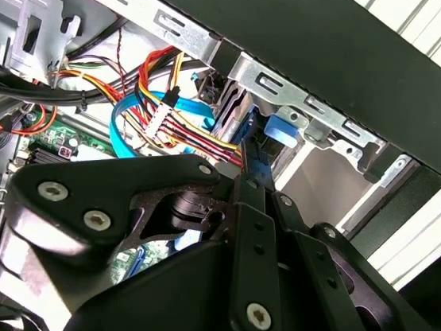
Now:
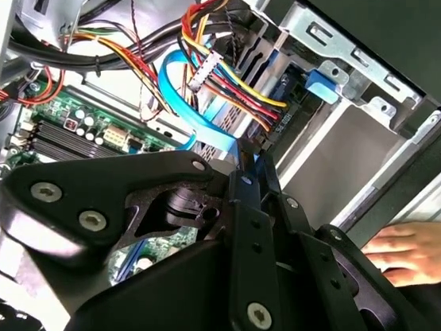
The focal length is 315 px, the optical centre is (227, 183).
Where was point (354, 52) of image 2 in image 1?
[308, 100]
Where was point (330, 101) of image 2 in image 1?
[291, 145]
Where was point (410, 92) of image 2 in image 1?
[371, 137]
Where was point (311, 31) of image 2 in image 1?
[261, 81]
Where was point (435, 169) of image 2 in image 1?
[405, 213]
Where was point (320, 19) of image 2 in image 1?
[268, 70]
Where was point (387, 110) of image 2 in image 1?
[353, 152]
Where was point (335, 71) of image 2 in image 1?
[294, 115]
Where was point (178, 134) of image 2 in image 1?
hidden
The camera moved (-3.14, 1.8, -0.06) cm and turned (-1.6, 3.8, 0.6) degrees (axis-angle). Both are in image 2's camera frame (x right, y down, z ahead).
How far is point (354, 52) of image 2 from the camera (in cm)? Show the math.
In image 1: (308, 100)
Lens distortion: small
With the camera's turn undone = (308, 100) rotated by (1.6, -3.8, -0.6) degrees = (286, 91)
Disparity in x = 286 - 354 = -68 px
Pixels from centre = 286 - 227 = 59 px
Depth = (focal length · move right - pixels from centre · move ahead) / disparity = (315 · (-3.14) - 59 · (-0.06)) / (-68) = (-989.1 - (-3.54)) / (-68) = -985.56 / (-68) = 14.5 cm
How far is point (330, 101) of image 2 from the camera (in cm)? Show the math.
In image 1: (291, 145)
Lens distortion: small
With the camera's turn undone = (291, 145) rotated by (1.6, -3.8, -0.6) degrees = (269, 136)
Disparity in x = 269 - 330 = -61 px
Pixels from centre = 269 - 227 = 42 px
Depth = (focal length · move right - pixels from centre · move ahead) / disparity = (315 · (-3.14) - 42 · (-0.06)) / (-61) = (-989.1 - (-2.52)) / (-61) = -986.58 / (-61) = 16.2 cm
